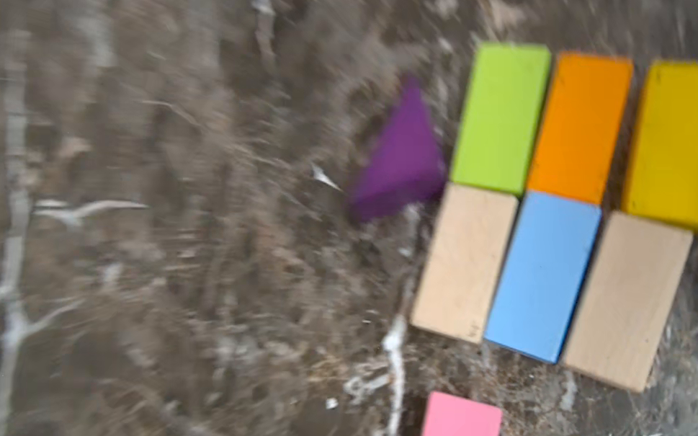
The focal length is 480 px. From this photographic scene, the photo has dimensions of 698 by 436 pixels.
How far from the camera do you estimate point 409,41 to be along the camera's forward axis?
10.09 inches

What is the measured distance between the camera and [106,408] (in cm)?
23.9

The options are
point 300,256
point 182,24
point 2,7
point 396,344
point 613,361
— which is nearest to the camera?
point 613,361

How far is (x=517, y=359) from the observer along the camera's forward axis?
199 millimetres

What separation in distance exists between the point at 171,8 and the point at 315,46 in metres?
0.097

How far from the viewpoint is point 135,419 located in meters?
0.233

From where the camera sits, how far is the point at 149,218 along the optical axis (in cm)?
26.6

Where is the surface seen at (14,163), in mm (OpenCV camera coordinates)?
(-205, -29, 302)

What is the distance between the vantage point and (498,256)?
7.88 inches

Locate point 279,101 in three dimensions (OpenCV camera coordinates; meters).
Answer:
(-0.037, -0.055, 0.266)

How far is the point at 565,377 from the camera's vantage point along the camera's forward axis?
0.633ft

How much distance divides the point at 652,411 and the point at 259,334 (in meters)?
0.171

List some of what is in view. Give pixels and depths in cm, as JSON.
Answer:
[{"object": "purple wooden wedge", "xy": [395, 157], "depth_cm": 20.8}, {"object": "yellow brick", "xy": [678, 143], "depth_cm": 19.7}, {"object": "light blue brick", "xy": [544, 279], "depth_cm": 19.3}, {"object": "lime green brick", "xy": [500, 117], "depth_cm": 21.7}, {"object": "orange brick", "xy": [580, 127], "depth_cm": 20.8}]

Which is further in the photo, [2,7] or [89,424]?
[2,7]

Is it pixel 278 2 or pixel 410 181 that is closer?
pixel 410 181

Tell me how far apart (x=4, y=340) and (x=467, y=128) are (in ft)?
0.896

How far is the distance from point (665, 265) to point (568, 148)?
0.057 metres

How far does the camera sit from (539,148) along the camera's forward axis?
0.209 m
